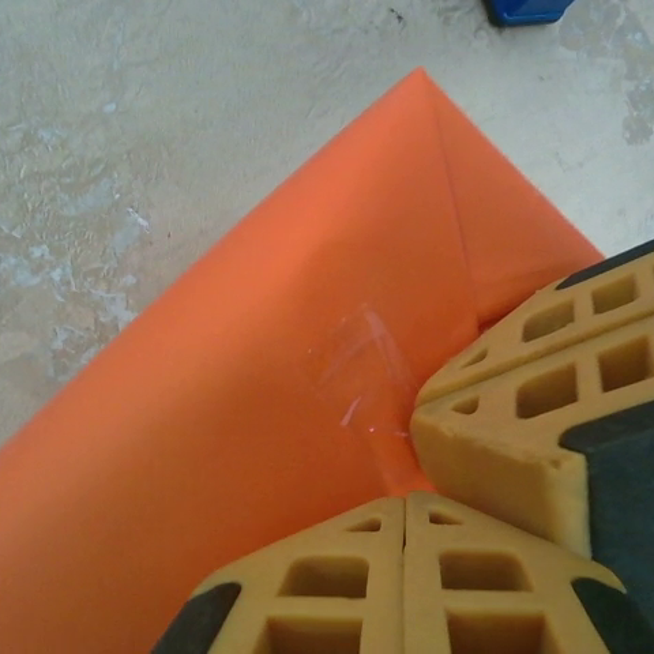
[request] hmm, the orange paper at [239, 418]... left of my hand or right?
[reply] left
